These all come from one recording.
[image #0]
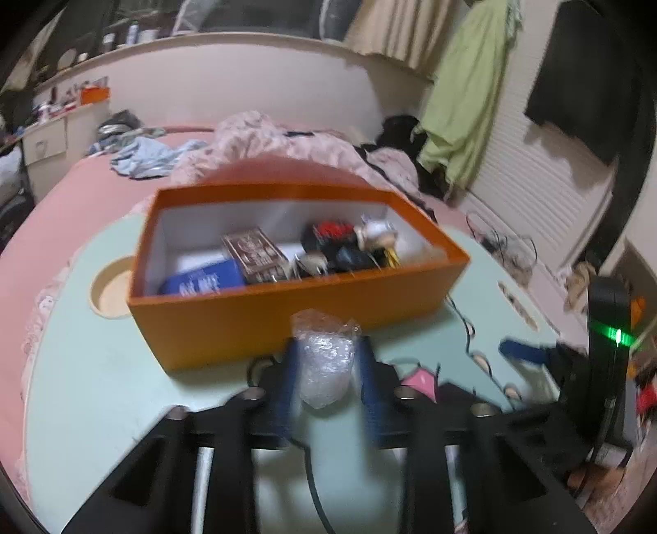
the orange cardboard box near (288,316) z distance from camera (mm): 139
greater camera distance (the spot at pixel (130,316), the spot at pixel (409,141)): spot at pixel (409,141)
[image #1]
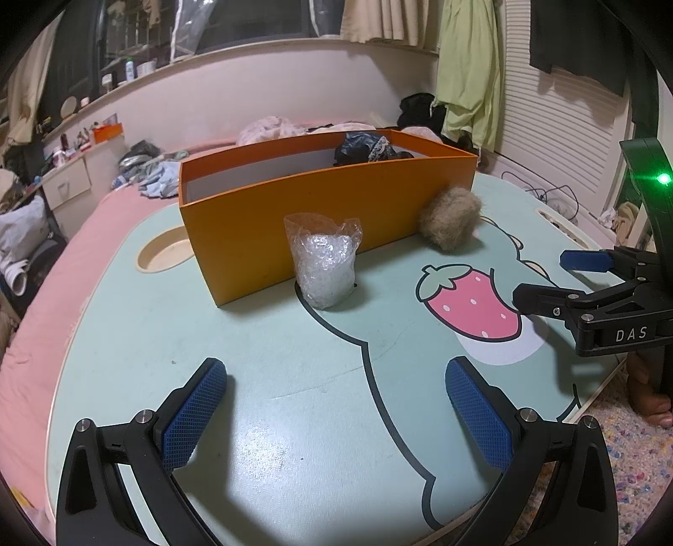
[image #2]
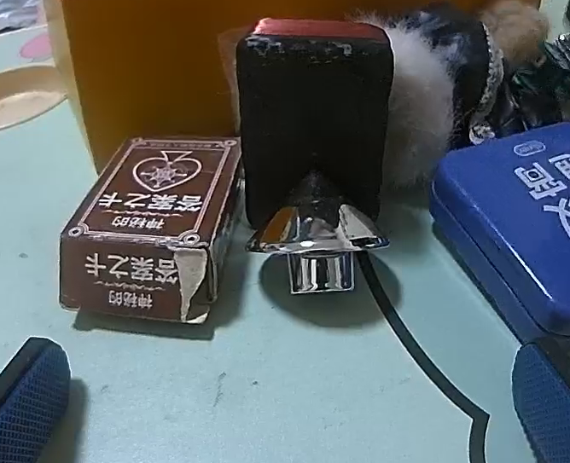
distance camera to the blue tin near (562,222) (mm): 121
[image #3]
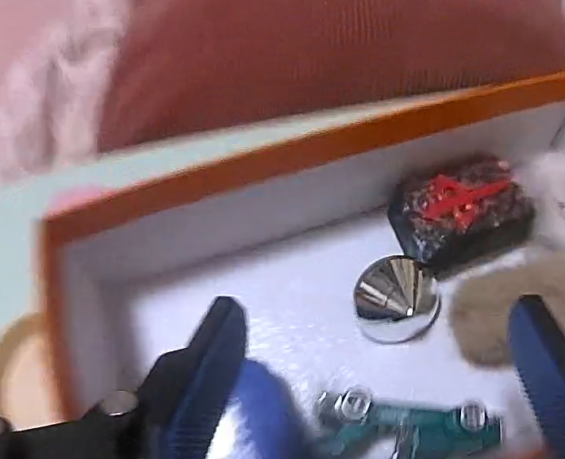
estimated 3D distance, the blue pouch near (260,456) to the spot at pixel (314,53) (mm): 207
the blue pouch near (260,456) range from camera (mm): 157
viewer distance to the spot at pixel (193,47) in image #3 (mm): 277
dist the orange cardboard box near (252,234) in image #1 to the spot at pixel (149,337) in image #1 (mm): 92
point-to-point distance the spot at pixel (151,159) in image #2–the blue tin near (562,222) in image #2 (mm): 116
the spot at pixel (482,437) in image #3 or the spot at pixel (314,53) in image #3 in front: spot at pixel (482,437) in image #3
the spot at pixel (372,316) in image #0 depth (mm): 179
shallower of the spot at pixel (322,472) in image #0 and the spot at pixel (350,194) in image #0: spot at pixel (322,472) in image #0
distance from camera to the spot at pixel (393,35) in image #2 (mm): 155
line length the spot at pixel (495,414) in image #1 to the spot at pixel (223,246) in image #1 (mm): 138
